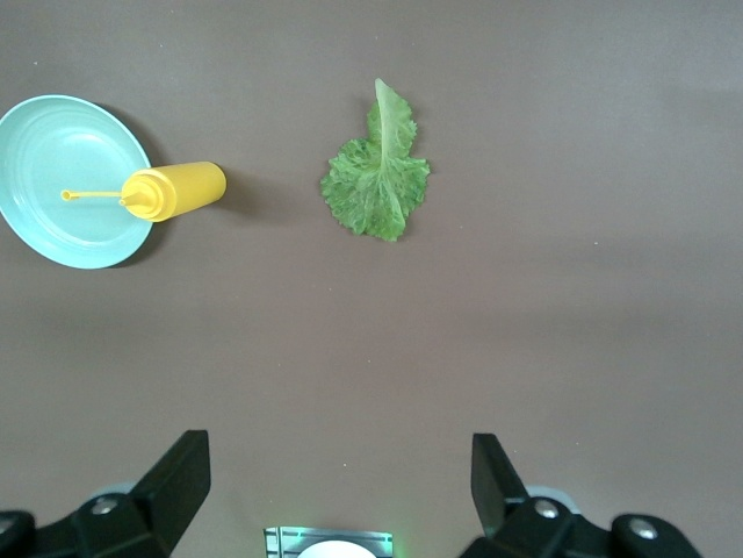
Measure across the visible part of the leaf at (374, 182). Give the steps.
Actual span ≈ 14.3 cm
Edge pixels: (348, 228), (412, 119)
Span in pixels = √((412 − 348)² + (228 − 119)²) = 126 px
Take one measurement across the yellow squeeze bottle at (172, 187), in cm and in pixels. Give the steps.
Actual span ≈ 5.0 cm
Edge pixels: (169, 165), (176, 215)
Span in pixels = √((176 − 169)² + (215 − 165)²) = 50 px
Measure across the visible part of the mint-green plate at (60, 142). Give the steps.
Actual span ≈ 19.7 cm
Edge pixels: (76, 98), (76, 266)
Span in pixels = 266 − 98 = 168 px
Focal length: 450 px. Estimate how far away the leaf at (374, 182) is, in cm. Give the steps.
Distance from the camera = focal length × actual span / span in pixels = 450 × 14.3 / 126 = 51.1 cm
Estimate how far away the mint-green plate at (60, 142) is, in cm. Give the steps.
Distance from the camera = focal length × actual span / span in pixels = 450 × 19.7 / 168 = 52.8 cm
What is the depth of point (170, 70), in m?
0.500
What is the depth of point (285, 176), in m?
0.530
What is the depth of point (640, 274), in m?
0.543
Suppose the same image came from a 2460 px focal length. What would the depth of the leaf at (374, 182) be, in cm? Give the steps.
Distance from the camera = focal length × actual span / span in pixels = 2460 × 14.3 / 126 = 279.2 cm
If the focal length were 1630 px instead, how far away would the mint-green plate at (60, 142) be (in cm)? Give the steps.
Distance from the camera = focal length × actual span / span in pixels = 1630 × 19.7 / 168 = 191.1 cm
